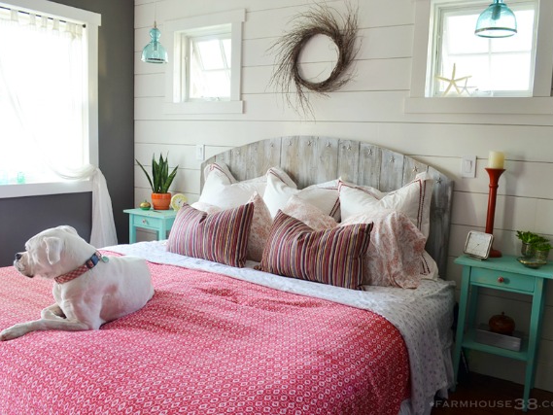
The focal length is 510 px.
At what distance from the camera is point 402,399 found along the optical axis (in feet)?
6.27

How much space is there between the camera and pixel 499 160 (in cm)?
257

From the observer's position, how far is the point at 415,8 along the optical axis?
113 inches

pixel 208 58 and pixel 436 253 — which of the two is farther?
pixel 208 58

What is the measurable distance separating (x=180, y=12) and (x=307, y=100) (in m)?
1.34

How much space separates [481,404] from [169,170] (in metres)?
2.74

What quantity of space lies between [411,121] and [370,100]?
0.29 meters

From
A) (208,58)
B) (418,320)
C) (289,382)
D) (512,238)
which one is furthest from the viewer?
(208,58)

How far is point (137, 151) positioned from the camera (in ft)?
14.1

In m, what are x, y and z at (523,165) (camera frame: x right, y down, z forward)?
(1.27, -0.21, 2.65)

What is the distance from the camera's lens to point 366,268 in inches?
96.6

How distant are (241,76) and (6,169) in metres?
1.72

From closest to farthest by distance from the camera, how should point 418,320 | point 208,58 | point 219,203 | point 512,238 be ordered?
point 418,320, point 512,238, point 219,203, point 208,58

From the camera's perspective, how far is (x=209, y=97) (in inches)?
155

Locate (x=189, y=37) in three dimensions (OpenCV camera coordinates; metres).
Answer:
(-0.68, -1.32, 3.98)

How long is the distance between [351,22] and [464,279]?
1.63 metres

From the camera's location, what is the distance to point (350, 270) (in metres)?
2.33

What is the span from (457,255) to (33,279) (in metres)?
2.17

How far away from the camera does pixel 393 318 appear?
2.03 meters

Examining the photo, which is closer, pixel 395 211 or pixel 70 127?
pixel 395 211

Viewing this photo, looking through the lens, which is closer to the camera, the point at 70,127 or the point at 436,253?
the point at 436,253

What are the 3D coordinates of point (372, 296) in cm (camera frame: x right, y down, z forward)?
(42, 39, 223)

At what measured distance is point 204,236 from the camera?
9.06ft
